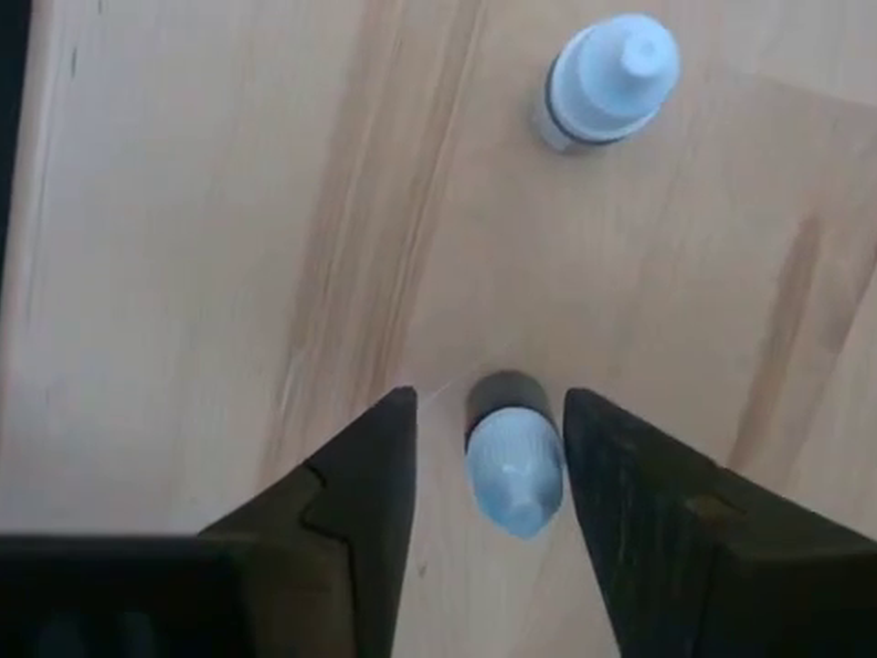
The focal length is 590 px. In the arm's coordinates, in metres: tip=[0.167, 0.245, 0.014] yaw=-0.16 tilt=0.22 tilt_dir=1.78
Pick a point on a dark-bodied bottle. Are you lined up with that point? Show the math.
Dark-bodied bottle: at (512, 456)
Where the gripper would land: (487, 431)
Offset right in the picture ≈ 0.004 m
Offset up in the picture ≈ 0.000 m
Picture right, in the arm's axes = (cos(yaw), sin(yaw)) = (cos(-0.16), sin(-0.16)) = (0.987, -0.159)
Picture up, in the arm's axes = (-sin(yaw), cos(yaw)) = (0.159, 0.987)
Move = offset right × picture right + offset up × picture up = 0.004 × (0.987, -0.159) + 0.000 × (0.159, 0.987) = (0.004, -0.001) m
Target = tip + move = (0.167, 0.245) + (0.004, -0.001) = (0.171, 0.244) m
Distance to move = √(0.004² + (-0.001)²) = 0.004 m
Lined up (within 0.02 m)? 0.004 < 0.02, so yes
